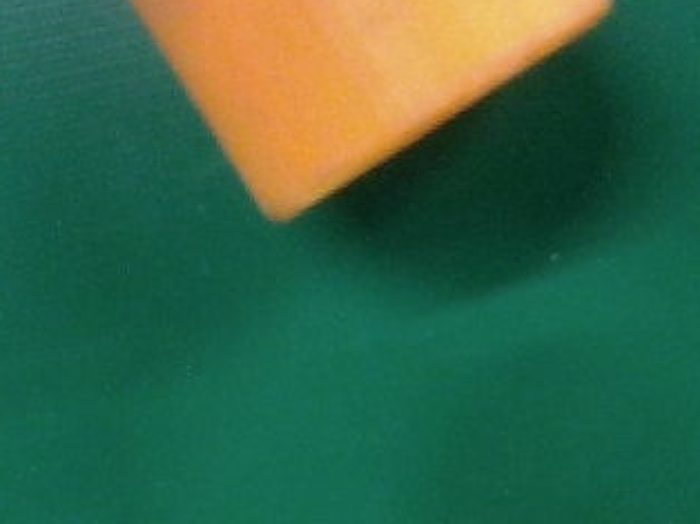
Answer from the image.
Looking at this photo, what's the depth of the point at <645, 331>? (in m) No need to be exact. Depth: 0.14 m.
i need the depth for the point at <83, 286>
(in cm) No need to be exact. Depth: 14 cm.
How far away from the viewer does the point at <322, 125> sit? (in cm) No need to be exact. Roughly 11 cm from the viewpoint.
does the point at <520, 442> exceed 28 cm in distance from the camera No
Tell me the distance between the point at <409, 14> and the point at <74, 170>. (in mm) Around 55 mm, point to point.
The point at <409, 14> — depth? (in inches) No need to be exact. Its depth is about 4 in.
